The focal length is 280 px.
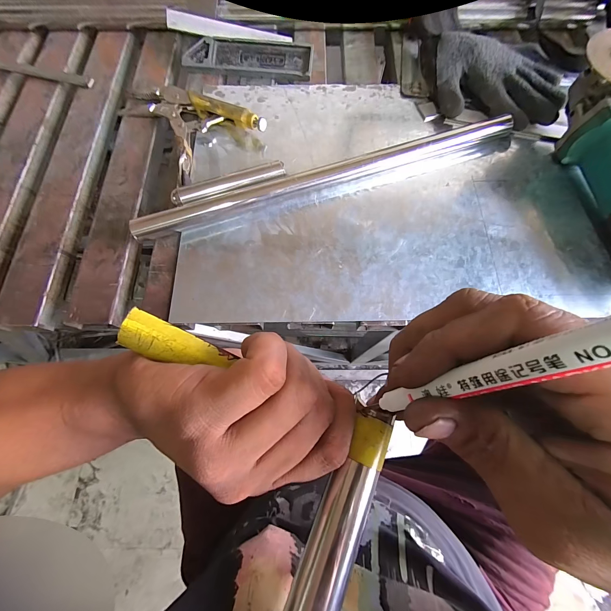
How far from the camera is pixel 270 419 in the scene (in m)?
0.119

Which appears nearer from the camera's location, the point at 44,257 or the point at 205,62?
the point at 44,257

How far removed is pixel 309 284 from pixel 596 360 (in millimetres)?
241

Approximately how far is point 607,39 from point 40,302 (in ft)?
2.142

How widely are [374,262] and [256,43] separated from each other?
36.4cm

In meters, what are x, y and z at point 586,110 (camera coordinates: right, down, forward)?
(0.309, -0.215, 0.305)

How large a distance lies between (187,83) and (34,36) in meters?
0.254

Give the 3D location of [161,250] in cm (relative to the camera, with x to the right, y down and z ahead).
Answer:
(-16.0, -6.2, 30.8)

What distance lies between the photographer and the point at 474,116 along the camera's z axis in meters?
0.371

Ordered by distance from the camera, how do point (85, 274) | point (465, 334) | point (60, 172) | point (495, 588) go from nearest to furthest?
point (465, 334), point (85, 274), point (60, 172), point (495, 588)

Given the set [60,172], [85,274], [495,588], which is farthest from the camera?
[495,588]

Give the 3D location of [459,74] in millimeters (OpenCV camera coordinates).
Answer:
(198, -297, 357)

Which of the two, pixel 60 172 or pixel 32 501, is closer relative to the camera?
pixel 60 172

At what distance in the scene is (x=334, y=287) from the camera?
29.5 cm

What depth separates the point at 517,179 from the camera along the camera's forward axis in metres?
0.340

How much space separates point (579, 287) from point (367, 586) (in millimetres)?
370

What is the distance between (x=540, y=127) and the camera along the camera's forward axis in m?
0.359

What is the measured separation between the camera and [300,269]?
0.300 meters

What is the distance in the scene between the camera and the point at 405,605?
24.4 cm

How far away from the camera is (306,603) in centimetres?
13.1

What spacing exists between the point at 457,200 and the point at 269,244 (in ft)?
0.749

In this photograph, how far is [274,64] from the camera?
390 millimetres

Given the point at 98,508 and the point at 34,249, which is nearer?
the point at 34,249
